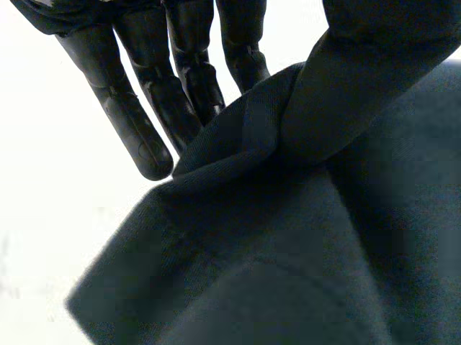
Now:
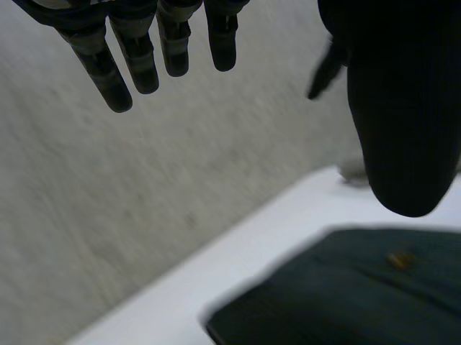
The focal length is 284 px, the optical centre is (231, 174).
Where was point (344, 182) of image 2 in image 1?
out of view
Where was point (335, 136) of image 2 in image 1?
out of view
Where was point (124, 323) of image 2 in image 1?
out of view
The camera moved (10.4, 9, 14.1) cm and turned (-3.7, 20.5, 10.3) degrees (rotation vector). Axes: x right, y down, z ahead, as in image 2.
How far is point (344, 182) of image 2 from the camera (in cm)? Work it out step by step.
Match in image 1: out of view, so can't triangulate
Depth ≈ 63.0 cm
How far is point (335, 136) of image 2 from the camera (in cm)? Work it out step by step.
Match in image 1: out of view, so can't triangulate
Depth ≈ 96.9 cm
